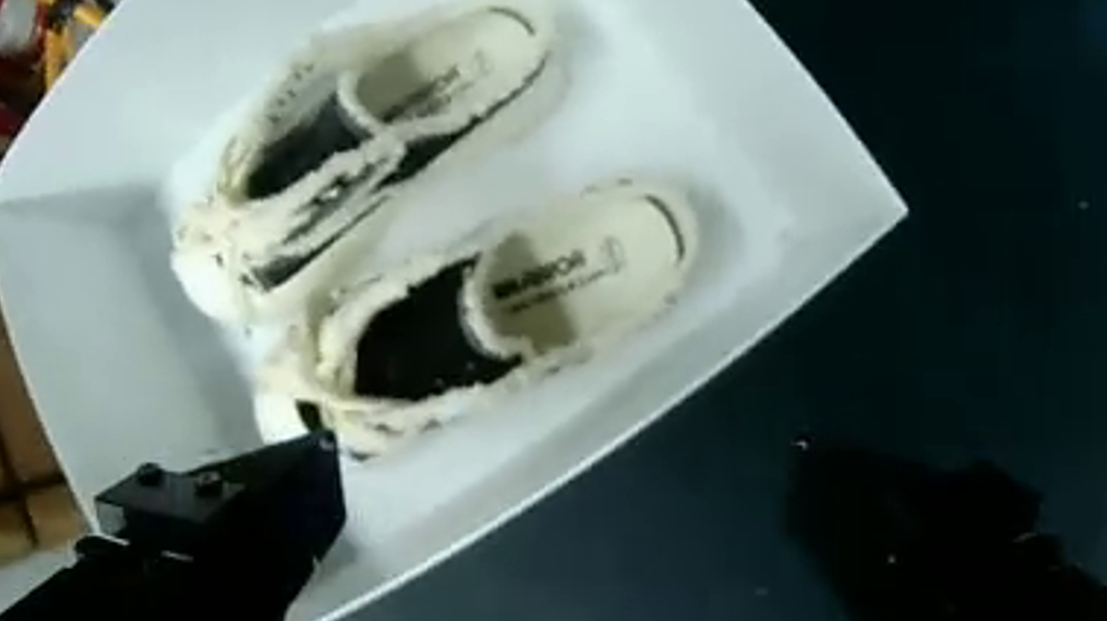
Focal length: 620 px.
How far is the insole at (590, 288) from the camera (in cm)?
30.5
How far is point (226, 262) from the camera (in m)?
0.300
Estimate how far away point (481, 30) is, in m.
0.329
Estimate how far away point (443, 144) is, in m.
0.302
